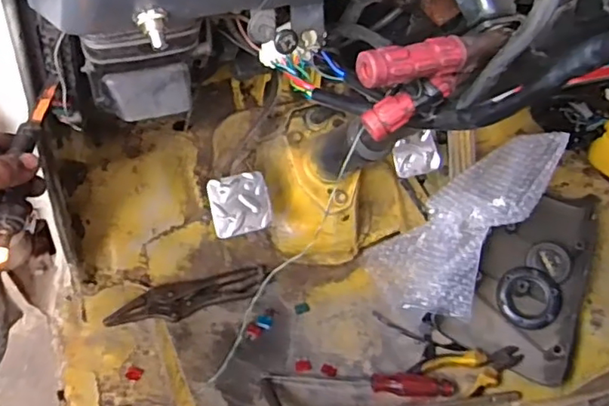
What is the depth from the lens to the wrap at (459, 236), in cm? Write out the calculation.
Edge pixels: (382, 297), (568, 140)
True size parallel to the image plane ≈ 34.1 cm
Size in the image = √((568 - 382)² + (297 - 140)²) = 243 px
Focal length ≈ 570 px
Depth = focal length × true size / size in the image = 570 × 34.1 / 243 = 80.0 cm
